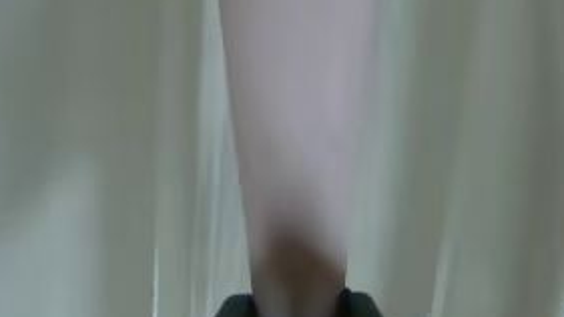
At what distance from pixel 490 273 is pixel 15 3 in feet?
0.50

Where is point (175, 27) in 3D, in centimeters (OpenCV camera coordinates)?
(-2.8, -3.5, 16.9)

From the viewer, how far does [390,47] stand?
6.77 inches

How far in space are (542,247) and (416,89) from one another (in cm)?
6.3

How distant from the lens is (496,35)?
6.71 inches

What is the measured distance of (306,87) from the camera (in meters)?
0.09

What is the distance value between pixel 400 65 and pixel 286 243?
0.09 metres

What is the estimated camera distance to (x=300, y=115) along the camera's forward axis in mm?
88

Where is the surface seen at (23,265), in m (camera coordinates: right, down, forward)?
(-0.074, 0.030, 0.192)

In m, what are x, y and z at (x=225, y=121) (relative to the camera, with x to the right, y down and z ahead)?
(-0.015, -0.010, 0.178)

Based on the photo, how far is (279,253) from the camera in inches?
3.72

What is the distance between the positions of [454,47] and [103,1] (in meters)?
0.09

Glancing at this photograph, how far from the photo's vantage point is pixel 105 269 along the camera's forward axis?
193mm

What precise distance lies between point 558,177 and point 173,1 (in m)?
0.12

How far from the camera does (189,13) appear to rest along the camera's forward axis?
168mm

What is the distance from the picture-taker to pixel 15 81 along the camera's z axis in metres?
0.17

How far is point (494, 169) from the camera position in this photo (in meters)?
0.18
